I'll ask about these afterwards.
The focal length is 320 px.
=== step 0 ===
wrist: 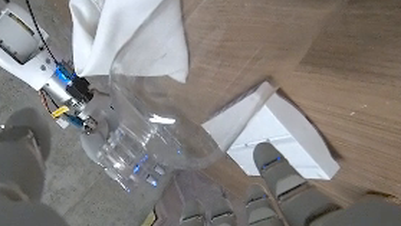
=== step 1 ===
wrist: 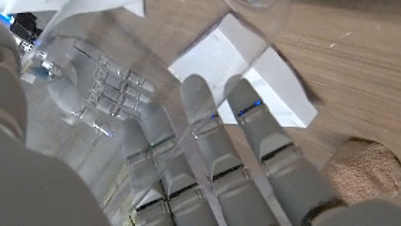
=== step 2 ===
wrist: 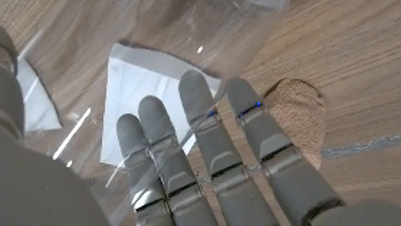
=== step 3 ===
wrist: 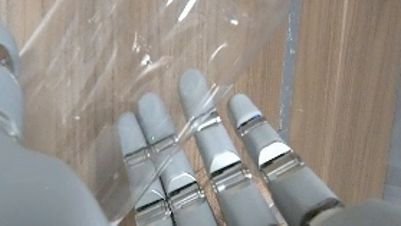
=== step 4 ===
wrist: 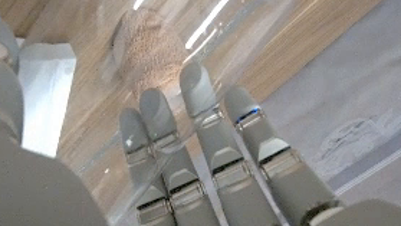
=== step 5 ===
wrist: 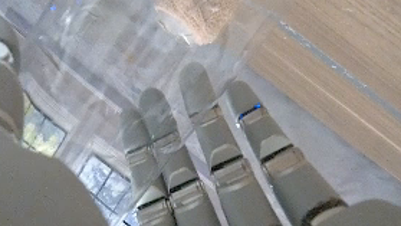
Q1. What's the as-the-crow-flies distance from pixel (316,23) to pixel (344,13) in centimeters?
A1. Approximately 4.3cm

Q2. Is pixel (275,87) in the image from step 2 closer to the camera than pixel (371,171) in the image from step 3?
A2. Yep

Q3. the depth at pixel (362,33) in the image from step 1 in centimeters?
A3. Approximately 21.4cm

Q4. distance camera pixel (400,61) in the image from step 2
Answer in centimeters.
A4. Approximately 29.3cm

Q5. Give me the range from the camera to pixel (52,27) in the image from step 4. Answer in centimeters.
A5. Approximately 25.4cm

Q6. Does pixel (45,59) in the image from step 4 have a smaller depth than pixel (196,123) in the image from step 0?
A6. Nope

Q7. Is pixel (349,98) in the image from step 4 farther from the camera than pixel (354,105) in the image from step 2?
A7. Yep

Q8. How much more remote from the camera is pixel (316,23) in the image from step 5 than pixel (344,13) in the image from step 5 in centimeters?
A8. Approximately 4.3cm

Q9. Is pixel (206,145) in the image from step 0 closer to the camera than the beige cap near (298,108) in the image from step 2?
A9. Yep

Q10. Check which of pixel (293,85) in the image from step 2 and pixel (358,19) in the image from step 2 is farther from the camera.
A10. Pixel (293,85) in the image from step 2

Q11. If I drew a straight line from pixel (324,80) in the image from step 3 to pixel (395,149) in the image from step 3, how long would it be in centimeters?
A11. Approximately 20.7cm

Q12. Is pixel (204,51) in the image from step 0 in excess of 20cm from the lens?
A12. Nope

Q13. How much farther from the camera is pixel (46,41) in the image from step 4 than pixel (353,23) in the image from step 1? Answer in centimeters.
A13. 4.3cm

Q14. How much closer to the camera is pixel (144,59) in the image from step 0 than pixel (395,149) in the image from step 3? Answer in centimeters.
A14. 37.8cm

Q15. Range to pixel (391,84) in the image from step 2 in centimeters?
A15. Approximately 31.3cm

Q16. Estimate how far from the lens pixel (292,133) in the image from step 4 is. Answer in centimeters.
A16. Approximately 60.6cm

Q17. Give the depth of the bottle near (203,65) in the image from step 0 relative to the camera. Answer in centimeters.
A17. Approximately 15.4cm

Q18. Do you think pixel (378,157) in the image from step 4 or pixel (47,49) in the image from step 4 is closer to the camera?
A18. Pixel (47,49) in the image from step 4

